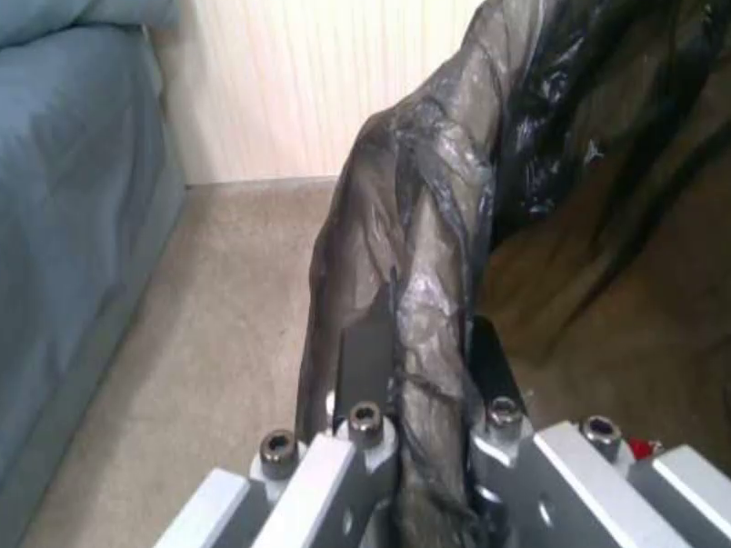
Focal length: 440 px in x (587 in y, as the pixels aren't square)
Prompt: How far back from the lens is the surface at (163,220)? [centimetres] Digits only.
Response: 81.3

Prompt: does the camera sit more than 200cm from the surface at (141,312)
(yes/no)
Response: no

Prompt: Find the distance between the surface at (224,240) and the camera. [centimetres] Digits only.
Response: 83.4

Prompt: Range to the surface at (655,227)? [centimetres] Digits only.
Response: 24.0

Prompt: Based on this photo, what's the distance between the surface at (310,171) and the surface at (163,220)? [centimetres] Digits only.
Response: 28.7

